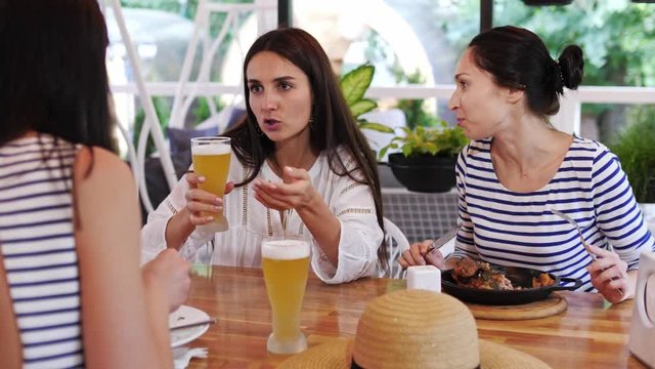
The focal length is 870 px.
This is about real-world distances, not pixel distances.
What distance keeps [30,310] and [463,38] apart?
180 inches

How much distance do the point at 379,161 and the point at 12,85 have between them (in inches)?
122

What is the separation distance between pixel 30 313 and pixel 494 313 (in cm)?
96

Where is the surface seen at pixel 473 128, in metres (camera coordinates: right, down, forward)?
(0.38, -0.14, 2.23)

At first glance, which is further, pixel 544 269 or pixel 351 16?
pixel 351 16

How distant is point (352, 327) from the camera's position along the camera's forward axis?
167 centimetres

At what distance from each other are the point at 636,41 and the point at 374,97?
1556 mm

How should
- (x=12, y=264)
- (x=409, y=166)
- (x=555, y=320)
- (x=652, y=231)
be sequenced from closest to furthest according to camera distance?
(x=12, y=264), (x=555, y=320), (x=652, y=231), (x=409, y=166)

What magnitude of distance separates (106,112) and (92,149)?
66 mm

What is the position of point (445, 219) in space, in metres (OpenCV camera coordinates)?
(0.53, 0.16, 3.89)

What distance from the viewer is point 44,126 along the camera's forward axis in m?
1.08

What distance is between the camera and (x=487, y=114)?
7.23ft

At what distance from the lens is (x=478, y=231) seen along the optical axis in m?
2.28

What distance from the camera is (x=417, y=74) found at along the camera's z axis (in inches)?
212

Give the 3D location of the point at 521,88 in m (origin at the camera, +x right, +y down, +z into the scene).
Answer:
(0.50, -0.25, 2.24)

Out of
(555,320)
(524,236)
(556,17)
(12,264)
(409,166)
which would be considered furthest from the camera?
(556,17)

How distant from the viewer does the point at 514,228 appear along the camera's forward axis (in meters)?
2.20

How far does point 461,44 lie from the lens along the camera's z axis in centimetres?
534

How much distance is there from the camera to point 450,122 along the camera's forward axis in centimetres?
539

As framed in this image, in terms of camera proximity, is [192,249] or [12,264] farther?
[192,249]

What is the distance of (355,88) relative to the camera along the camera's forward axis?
374cm

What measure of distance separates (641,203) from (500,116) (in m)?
1.37

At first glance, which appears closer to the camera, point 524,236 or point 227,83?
point 524,236
